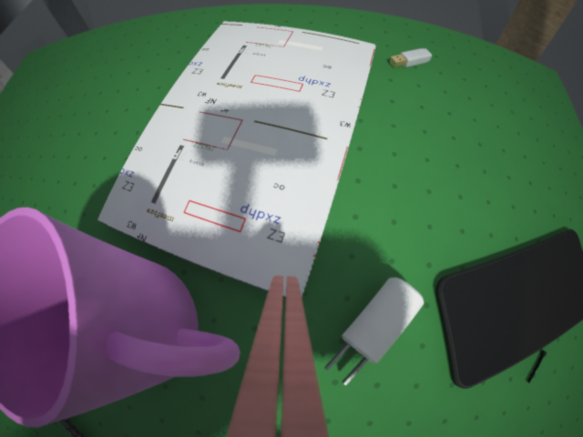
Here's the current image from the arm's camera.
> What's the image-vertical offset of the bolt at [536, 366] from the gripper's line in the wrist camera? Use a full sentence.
The vertical component of the bolt at [536, 366]'s offset from the gripper axis, in the wrist image, is 0.089 meters down.
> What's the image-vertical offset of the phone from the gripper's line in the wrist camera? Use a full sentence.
The vertical component of the phone's offset from the gripper axis, in the wrist image, is 0.053 meters down.
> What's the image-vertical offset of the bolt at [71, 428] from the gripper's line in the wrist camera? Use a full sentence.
The vertical component of the bolt at [71, 428]'s offset from the gripper axis, in the wrist image, is 0.128 meters down.
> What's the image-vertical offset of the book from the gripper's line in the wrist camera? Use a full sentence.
The vertical component of the book's offset from the gripper axis, in the wrist image, is 0.019 meters up.
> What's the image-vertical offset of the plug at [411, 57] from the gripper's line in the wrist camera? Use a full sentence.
The vertical component of the plug at [411, 57]'s offset from the gripper axis, in the wrist image, is 0.092 meters up.
